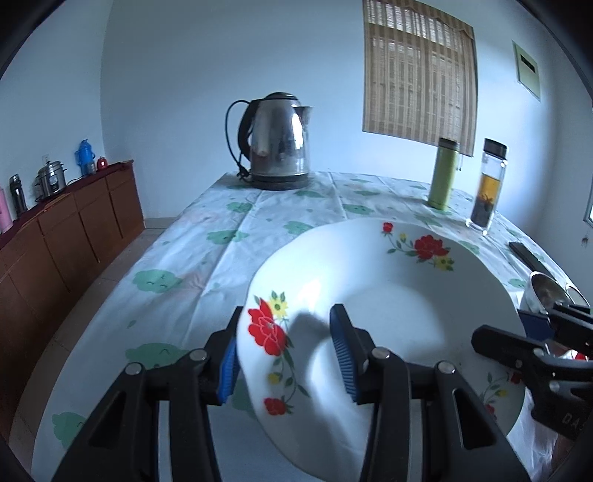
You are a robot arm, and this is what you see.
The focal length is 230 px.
Checking: how far is the surface at (x=342, y=136) from my camera right now? Round it. Answer in a sentence. -> That's 158 cm.
How far is it from the surface at (x=100, y=295) over to the surface at (x=342, y=136)? Round it. Tell me briefly. -> 222 cm
is the camera less than 7 cm away from the surface at (x=278, y=300)
(yes/no) -> no
